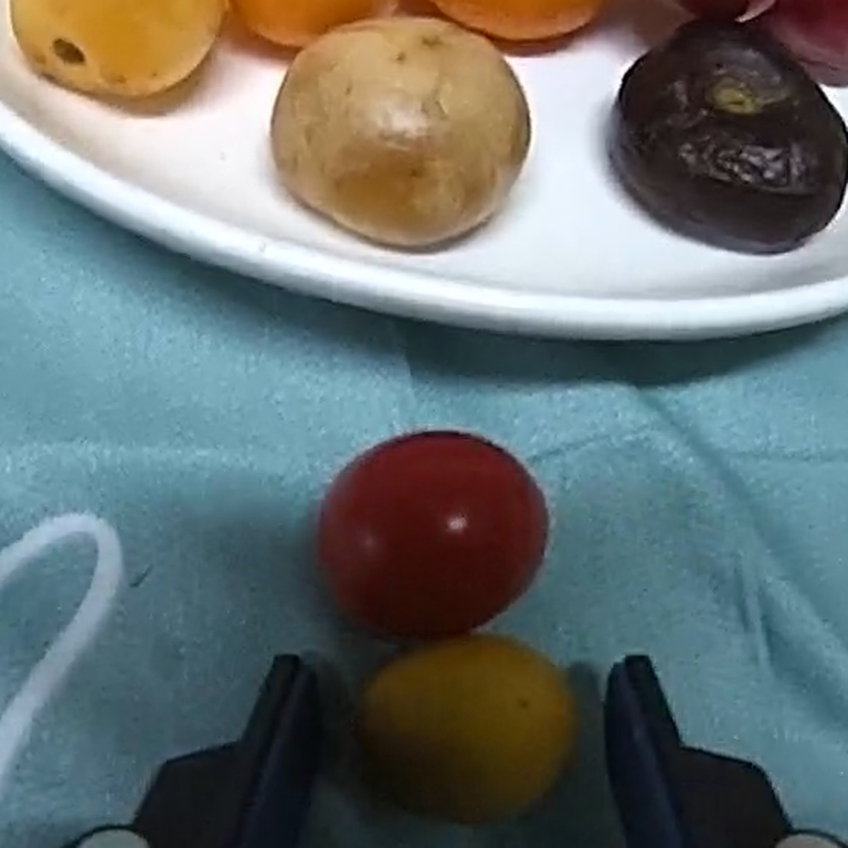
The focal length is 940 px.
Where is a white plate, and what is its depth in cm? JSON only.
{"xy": [574, 260], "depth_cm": 15.9}
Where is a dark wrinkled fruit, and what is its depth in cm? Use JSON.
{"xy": [726, 144], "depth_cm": 15.1}
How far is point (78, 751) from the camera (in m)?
0.116
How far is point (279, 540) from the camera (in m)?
0.135
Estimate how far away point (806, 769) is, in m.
0.132
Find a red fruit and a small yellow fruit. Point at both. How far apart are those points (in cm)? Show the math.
Red fruit: at (429, 536), depth ≈ 11.6 cm
Small yellow fruit: at (462, 728), depth ≈ 10.8 cm
Offset across the image ≈ 2.3 cm
Depth offset = 11.6 - 10.8 = 0.8 cm
Straight-line distance = √(offset across the image² + depth offset²) = √(2.3² + 0.8²) = 2.4 cm
